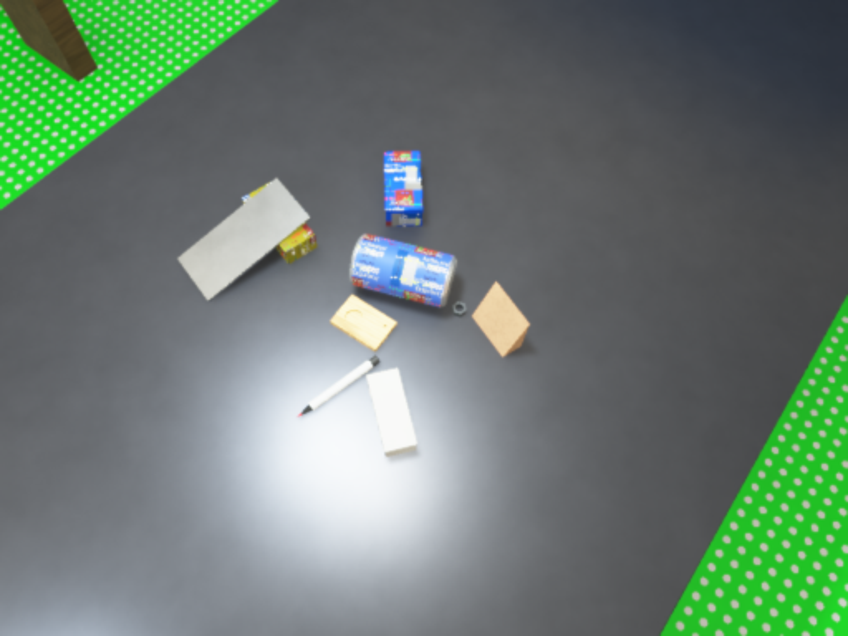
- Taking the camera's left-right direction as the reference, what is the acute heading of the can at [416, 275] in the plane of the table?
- 15°.
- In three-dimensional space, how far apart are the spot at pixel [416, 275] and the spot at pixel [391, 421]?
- 175 millimeters.
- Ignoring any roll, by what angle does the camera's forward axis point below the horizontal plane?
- 63°.
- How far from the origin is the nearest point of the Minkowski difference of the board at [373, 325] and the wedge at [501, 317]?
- 96 millimeters.
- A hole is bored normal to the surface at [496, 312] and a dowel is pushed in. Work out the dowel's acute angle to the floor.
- 24°.
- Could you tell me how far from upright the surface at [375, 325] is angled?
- 89°.
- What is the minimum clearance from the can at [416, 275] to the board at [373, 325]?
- 12 millimeters.
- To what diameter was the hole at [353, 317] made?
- 23 millimeters.
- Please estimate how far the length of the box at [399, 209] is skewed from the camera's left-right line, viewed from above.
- 87°.
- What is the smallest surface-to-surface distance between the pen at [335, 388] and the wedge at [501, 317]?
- 132 millimeters.
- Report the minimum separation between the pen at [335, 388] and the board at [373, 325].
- 7 millimeters.
